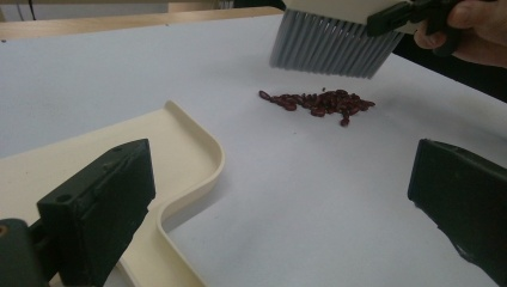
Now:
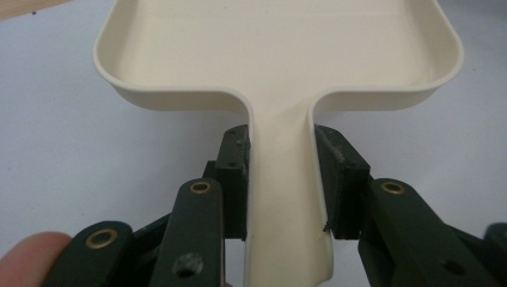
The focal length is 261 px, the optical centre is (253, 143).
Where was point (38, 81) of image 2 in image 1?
[10, 100]
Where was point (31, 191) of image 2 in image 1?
[10, 201]
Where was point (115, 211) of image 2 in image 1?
hidden
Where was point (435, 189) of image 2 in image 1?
[383, 191]
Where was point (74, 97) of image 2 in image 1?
[56, 116]
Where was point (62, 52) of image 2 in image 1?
[38, 76]
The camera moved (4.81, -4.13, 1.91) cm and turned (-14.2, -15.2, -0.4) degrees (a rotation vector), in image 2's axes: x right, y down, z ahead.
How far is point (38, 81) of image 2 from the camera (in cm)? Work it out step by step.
Match in image 1: (10, 100)
Lens distortion: small
Corrected for the turn = (10, 100) rotated by (14.2, 15.2, 0.4) degrees = (105, 42)
Shift in x = 105 - 38 = 67 px
Pixels from centre = 105 - 253 = -148 px
Depth = (focal length * move right - pixels from centre * move ahead) / shift = (261 * 4.81 - (-148) * 1.91) / 67 = (1255.41 - (-282.68)) / 67 = 1538.09 / 67 = 23.0 cm
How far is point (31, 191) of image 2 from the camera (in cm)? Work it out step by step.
Match in image 1: (10, 201)
Lens distortion: small
Corrected for the turn = (10, 201) rotated by (14.2, 15.2, 0.4) degrees = (119, 130)
Shift in x = 119 - 31 = 88 px
Pixels from centre = 119 - 253 = -134 px
Depth = (focal length * move right - pixels from centre * move ahead) / shift = (261 * 4.81 - (-134) * 1.91) / 88 = (1255.41 - (-255.94)) / 88 = 1511.35 / 88 = 17.2 cm
